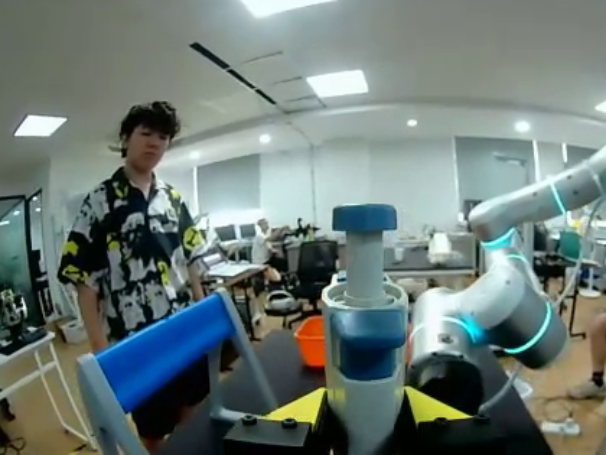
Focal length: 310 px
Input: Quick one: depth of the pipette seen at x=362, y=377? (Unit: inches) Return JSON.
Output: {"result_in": 3.0}
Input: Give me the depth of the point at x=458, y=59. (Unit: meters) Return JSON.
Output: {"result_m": 2.417}
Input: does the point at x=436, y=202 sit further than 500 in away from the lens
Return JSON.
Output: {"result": false}
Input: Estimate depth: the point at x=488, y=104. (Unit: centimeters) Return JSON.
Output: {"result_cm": 336.1}
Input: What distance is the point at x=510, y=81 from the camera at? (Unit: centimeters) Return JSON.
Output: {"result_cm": 264.7}
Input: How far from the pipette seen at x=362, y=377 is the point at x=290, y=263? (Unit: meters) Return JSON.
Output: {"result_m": 4.292}
